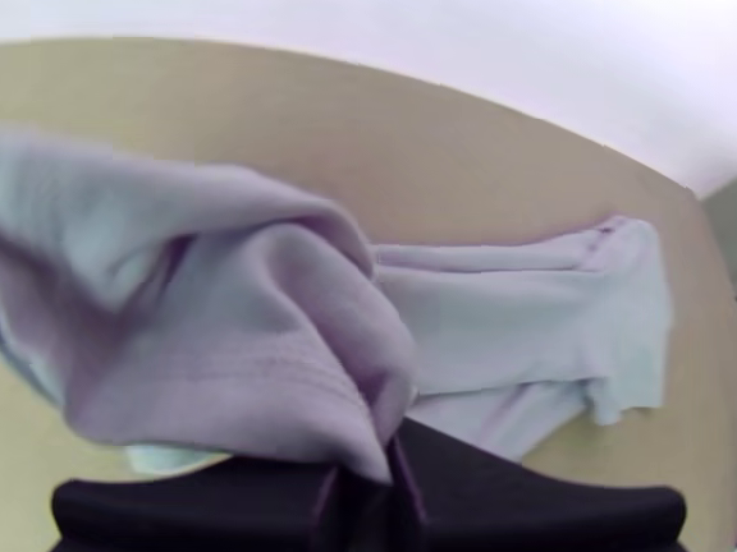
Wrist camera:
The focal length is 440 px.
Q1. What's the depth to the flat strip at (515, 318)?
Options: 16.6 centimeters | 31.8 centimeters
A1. 31.8 centimeters

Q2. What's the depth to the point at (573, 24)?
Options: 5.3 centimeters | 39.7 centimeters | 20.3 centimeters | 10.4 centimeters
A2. 39.7 centimeters

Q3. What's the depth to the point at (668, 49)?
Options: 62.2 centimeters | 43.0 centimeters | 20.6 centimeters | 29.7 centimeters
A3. 43.0 centimeters

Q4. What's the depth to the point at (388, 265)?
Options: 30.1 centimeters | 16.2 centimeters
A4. 30.1 centimeters

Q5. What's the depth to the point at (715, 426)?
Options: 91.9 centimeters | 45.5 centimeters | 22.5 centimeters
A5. 45.5 centimeters

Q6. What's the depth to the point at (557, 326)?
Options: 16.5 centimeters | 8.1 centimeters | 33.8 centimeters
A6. 33.8 centimeters

